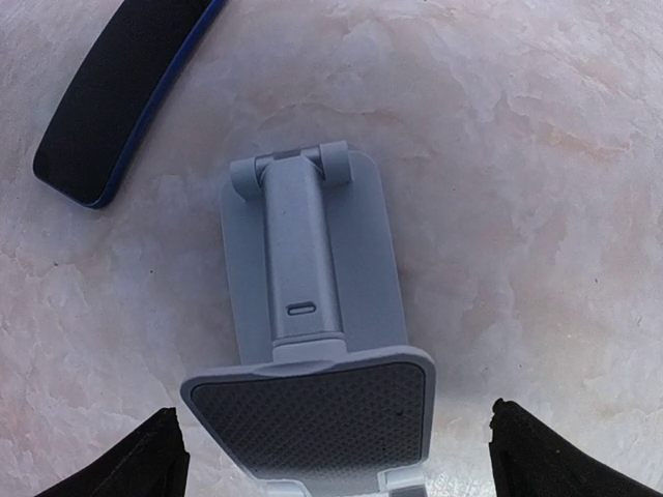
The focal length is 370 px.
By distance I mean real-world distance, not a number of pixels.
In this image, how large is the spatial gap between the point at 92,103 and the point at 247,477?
203mm

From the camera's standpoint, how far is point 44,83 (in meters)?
0.173

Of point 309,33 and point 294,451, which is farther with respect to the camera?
point 309,33

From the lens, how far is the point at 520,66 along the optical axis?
152 millimetres

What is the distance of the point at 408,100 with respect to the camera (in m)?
0.153

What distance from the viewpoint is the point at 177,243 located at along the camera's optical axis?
15.3 centimetres

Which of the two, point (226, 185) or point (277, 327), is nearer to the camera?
point (277, 327)

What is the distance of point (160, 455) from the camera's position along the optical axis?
79mm

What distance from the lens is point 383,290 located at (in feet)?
0.454

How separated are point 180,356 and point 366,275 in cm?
8.9

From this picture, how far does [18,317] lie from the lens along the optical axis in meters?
0.156

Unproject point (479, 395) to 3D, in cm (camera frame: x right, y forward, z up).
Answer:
(6.2, 13.8, -6.1)

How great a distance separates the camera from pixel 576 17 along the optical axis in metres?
0.154

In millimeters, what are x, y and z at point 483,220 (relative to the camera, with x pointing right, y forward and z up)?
(64, 146, 12)

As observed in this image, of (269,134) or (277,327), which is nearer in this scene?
(277,327)

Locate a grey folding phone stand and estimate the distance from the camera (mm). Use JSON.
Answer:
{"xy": [310, 311], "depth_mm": 105}

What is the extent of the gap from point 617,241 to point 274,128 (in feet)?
0.566

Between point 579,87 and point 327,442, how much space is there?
200 millimetres
